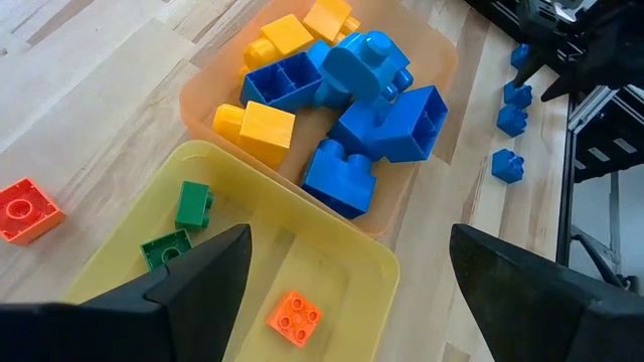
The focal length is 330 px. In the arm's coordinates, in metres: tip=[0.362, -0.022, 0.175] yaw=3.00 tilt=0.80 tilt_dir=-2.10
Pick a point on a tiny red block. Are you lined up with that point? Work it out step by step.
Tiny red block: pixel (26, 209)
Where the gripper would land if lowered vertically: (256, 284)
Offset right in the picture ≈ -0.159 m
Offset up in the picture ≈ 0.041 m
Picture right, in the arm's axes = (cos(yaw), sin(yaw)) = (cos(3.00), sin(3.00)) = (-0.990, 0.141)
Picture up, in the arm's axes = (-sin(yaw), cos(yaw)) = (-0.141, -0.990)
Move = offset right × picture right + offset up × picture up = -0.159 × (-0.990, 0.141) + 0.041 × (-0.141, -0.990) = (0.152, -0.063) m
New position = tip + move = (0.362, -0.022) + (0.152, -0.063) = (0.514, -0.085) m
Distance to move = √(0.152² + (-0.063)²) = 0.165 m
Lined up (within 0.02 m)? 0.165 ≥ 0.02, so no
